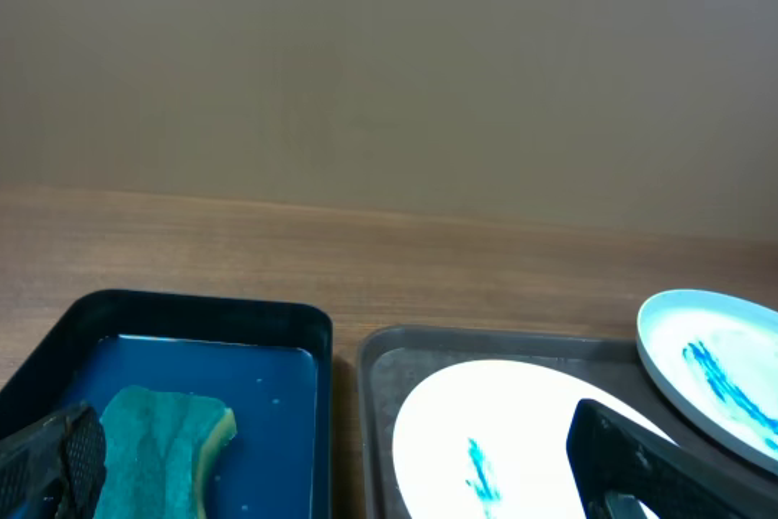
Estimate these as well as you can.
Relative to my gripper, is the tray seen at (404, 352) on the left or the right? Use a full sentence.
In this image, the tray seen at (404, 352) sits on the gripper's right.
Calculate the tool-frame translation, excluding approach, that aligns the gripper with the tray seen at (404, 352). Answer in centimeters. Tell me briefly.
It's 5 centimetres right and 16 centimetres down.
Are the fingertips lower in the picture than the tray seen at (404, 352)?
Yep.
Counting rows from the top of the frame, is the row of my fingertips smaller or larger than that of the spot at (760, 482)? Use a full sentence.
The row number is smaller for the fingertips.
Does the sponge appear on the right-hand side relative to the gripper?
nope
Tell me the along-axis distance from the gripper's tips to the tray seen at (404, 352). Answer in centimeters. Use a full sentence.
The fingertips would come level with the tray seen at (404, 352) after a forward move of 23 centimetres.
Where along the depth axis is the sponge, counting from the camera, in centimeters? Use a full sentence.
Seen from the camera, the sponge lies at a depth of 25 centimetres.
